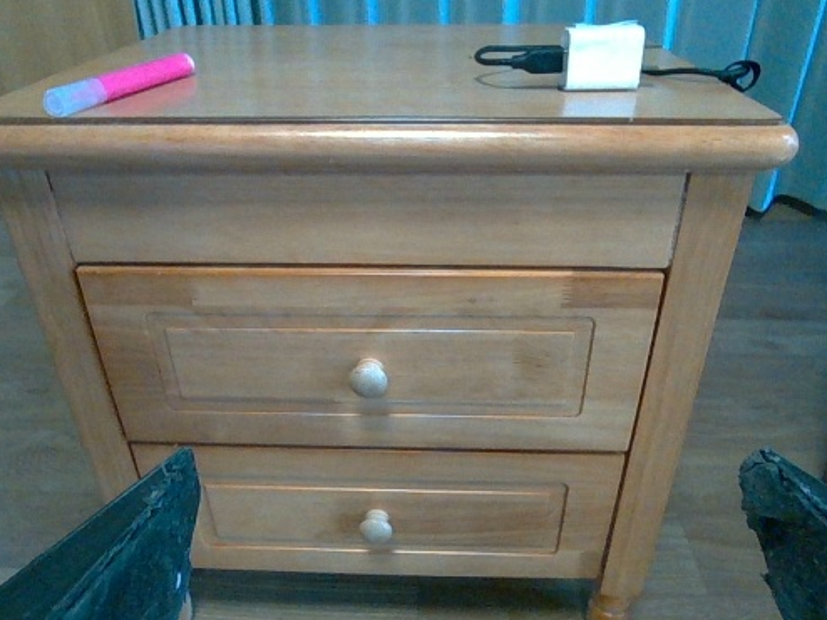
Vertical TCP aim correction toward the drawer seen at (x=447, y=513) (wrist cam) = down
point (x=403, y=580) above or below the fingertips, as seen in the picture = below
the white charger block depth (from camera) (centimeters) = 41
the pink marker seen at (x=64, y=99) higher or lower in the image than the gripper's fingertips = higher
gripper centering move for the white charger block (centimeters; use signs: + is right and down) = (+11, +0)
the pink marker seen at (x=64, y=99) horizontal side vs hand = left
